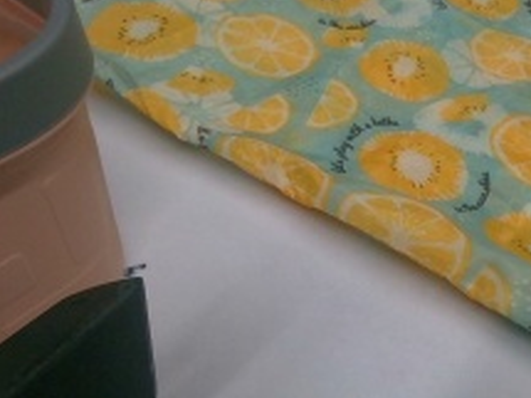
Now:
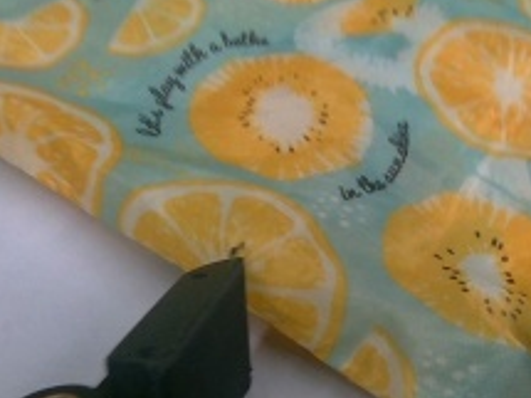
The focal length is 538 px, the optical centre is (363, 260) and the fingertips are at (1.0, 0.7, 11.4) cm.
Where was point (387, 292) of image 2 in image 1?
[492, 248]
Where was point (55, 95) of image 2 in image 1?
[284, 148]
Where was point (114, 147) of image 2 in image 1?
[329, 174]
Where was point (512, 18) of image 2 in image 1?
out of view
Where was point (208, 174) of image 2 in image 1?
[381, 192]
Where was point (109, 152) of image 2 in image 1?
[328, 176]
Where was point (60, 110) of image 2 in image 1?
[292, 155]
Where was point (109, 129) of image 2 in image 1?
[318, 167]
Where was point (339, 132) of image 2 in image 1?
[448, 177]
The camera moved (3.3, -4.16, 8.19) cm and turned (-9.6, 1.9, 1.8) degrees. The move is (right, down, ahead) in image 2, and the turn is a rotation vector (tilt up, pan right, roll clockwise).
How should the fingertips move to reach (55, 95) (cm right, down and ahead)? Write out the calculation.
In image 1: (284, 148)
Lens distortion: small
Corrected for the turn = (284, 148) rotated by (9.6, -1.9, -1.8) degrees = (256, 52)
Disparity in x = 256 - 55 = 201 px
Pixels from centre = 256 - 363 = -107 px
Depth = (focal length * move right - pixels from centre * move ahead) / disparity = (538 * 3.3 - (-107) * 8.19) / 201 = (1775.4 - (-876.33)) / 201 = 2651.73 / 201 = 13.2 cm
Right of the camera = (x - centre x) * depth / focal length = (55 - 363) * 13.2 / 538 = -7.6 cm
Down from the camera = (y - centre y) * depth / focal length = (95 - 260) * 13.2 / 538 = -4.0 cm
Offset = (right, down, depth) - fingertips = (-7.6, -4.0, 13.2) - (1.0, 0.7, 11.4) = (-8.6, -4.7, 1.8) cm
If I closed now, would that point be between the fingertips? no
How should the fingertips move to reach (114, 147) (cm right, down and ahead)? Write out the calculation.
In image 1: (329, 174)
Lens distortion: small
Corrected for the turn = (329, 174) rotated by (9.6, -1.9, -1.8) degrees = (305, 79)
Disparity in x = 305 - 114 = 191 px
Pixels from centre = 305 - 363 = -58 px
Depth = (focal length * move right - pixels from centre * move ahead) / disparity = (538 * 3.3 - (-58) * 8.19) / 191 = (1775.4 - (-475.02)) / 191 = 2250.42 / 191 = 11.8 cm
Right of the camera = (x - centre x) * depth / focal length = (114 - 363) * 11.8 / 538 = -5.5 cm
Down from the camera = (y - centre y) * depth / focal length = (147 - 260) * 11.8 / 538 = -2.5 cm
Offset = (right, down, depth) - fingertips = (-5.5, -2.5, 11.8) - (1.0, 0.7, 11.4) = (-6.5, -3.2, 0.4) cm
If I closed now, would that point be between the fingertips? no
